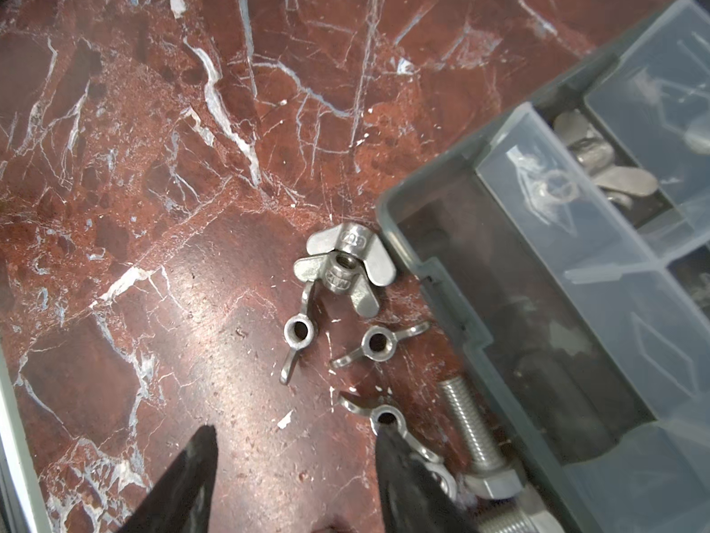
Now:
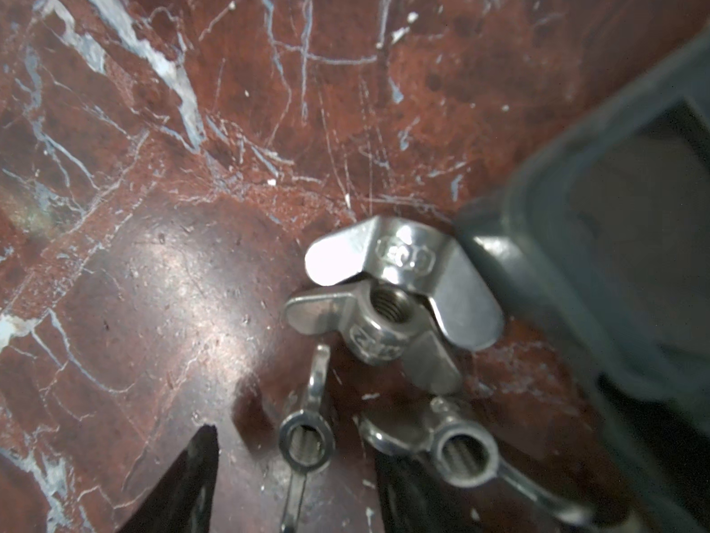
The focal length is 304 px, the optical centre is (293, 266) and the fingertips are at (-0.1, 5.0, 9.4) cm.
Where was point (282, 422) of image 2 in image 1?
[286, 323]
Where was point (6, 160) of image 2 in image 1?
[151, 184]
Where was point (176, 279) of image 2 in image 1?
[236, 252]
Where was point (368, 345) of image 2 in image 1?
[333, 280]
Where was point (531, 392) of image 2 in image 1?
[419, 320]
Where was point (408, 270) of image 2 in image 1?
[353, 246]
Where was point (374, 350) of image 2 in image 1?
[335, 282]
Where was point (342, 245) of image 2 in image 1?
[325, 236]
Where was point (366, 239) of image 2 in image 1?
[337, 233]
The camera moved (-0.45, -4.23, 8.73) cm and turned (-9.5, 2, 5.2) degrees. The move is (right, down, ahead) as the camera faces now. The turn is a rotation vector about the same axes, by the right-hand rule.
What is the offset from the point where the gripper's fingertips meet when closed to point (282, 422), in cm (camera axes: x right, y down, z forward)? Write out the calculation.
Same point in image 1: (286, 323)
Lens distortion: small
Corrected for the turn = (286, 323) rotated by (9.5, -2, -5.2) degrees = (278, 273)
Disparity in y = 273 - 422 = -149 px
Pixels from centre = 273 - 266 = 7 px
Depth = (focal length * move down - pixels from centre * move ahead) / disparity = (304 * (-4.23) - 7 * 8.73) / (-149) = (-1285.92 - 61.11) / (-149) = -1347.03 / (-149) = 9.0 cm
Right of the camera ~ -0.3 cm
Down from the camera ~ 4.3 cm
Offset = (right, down, depth) - fingertips = (-0.3, 4.3, 9.0) - (-0.1, 5.0, 9.4) = (-0.2, -0.7, -0.4) cm
Would the fingertips close on that exact spot? yes
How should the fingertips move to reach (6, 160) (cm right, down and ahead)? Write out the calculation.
Same point in image 1: (151, 184)
Lens distortion: small
Corrected for the turn = (151, 184) rotated by (9.5, -2, -5.2) degrees = (119, 140)
Disparity in x = 119 - 6 = 113 px
Pixels from centre = 119 - 293 = -174 px
Depth = (focal length * move right - pixels from centre * move ahead) / disparity = (304 * (-0.45) - (-174) * 8.73) / 113 = (-136.8 - (-1519.02)) / 113 = 1382.22 / 113 = 12.2 cm
Right of the camera ~ -11.5 cm
Down from the camera ~ -4.0 cm
Offset = (right, down, depth) - fingertips = (-11.5, -4.0, 12.2) - (-0.1, 5.0, 9.4) = (-11.4, -9.0, 2.8) cm
Would the fingertips close on that exact spot? no
